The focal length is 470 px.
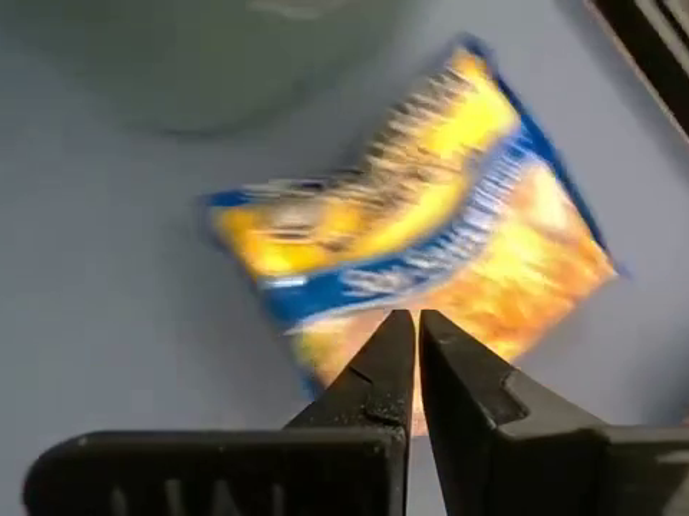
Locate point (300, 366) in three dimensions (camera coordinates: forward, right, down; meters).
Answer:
(0.188, -0.017, 0.043)

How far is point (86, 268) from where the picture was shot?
0.603 feet

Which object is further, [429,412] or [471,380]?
[429,412]

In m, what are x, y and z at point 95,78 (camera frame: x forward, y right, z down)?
(0.191, -0.098, -0.071)

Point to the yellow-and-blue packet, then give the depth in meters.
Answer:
(418,245), 0.161 meters

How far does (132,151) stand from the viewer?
19.0cm

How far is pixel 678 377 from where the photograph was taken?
0.670 feet

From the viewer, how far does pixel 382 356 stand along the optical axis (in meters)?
0.08

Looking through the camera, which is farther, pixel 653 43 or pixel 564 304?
pixel 653 43

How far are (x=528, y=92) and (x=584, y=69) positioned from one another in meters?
0.03

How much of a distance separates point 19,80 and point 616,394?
0.28 m

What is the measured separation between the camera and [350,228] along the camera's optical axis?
0.523 ft

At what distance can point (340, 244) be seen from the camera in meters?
0.16

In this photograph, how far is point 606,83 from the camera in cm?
21.6

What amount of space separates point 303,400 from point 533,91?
0.565 feet

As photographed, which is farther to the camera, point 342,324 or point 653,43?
point 653,43

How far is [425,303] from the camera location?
0.526ft

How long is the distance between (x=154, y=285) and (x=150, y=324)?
0.01 m
